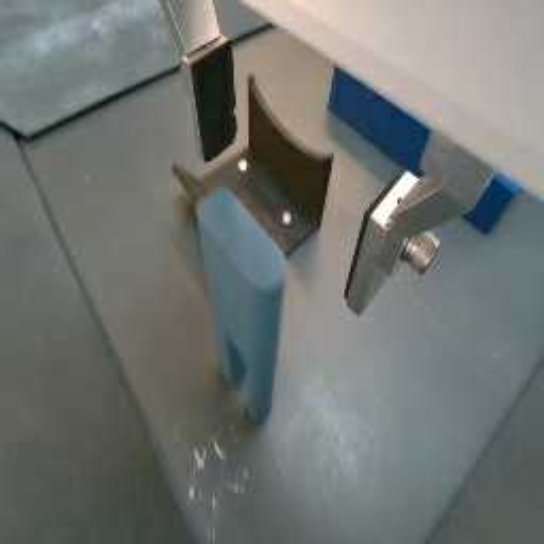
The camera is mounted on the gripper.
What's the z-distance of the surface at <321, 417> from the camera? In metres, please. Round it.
0.27 metres
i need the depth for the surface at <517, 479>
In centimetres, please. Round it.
23 centimetres
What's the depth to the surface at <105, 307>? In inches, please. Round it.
12 inches
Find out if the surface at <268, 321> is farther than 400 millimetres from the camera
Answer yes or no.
no
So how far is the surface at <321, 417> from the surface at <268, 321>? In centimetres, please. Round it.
14 centimetres
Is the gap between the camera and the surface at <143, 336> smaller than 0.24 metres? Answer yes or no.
no
